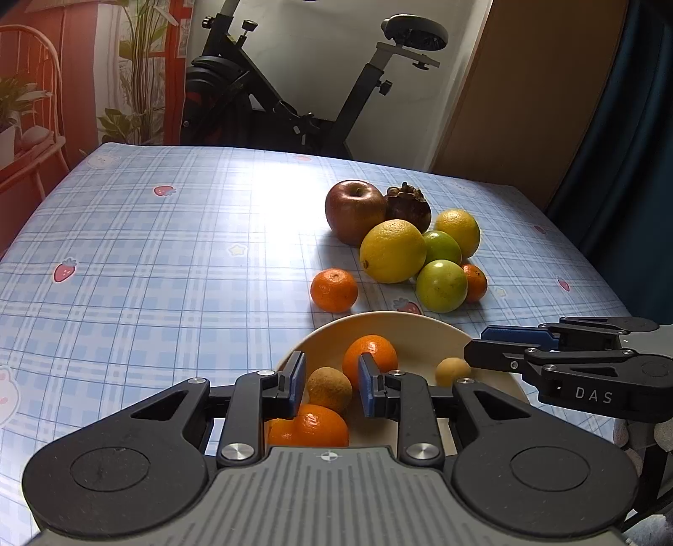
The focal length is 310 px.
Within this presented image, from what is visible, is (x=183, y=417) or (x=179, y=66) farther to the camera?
(x=179, y=66)

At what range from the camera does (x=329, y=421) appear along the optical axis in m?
0.152

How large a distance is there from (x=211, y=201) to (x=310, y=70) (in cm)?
108.4

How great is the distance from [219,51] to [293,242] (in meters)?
1.013

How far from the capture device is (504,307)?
30.6 cm

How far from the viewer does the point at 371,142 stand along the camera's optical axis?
123.6 centimetres

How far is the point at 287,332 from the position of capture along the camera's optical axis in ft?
0.758

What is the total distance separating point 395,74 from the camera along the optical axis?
1.015 metres

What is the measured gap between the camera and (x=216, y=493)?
0.046 meters

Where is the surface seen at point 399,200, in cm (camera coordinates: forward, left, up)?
(31.6, -7.3, 8.8)

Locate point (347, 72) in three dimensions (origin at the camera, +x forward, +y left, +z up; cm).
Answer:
(105.3, -7.1, 85.2)

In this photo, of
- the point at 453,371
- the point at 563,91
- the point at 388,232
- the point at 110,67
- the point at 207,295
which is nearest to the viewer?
the point at 453,371

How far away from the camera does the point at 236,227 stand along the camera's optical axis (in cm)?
30.5

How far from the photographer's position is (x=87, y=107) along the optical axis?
0.532 metres

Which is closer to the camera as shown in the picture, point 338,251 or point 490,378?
point 490,378

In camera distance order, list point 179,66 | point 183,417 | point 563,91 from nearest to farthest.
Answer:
point 183,417, point 563,91, point 179,66

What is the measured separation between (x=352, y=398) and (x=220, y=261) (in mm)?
163

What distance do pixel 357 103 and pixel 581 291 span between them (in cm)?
83.8

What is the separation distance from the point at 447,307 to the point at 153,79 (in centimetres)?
101.9

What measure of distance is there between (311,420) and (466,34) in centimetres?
115.6

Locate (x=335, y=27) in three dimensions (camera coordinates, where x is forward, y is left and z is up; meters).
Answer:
(0.929, -0.023, 1.012)

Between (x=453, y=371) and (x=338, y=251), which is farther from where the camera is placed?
(x=338, y=251)

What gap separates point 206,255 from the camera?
269 mm
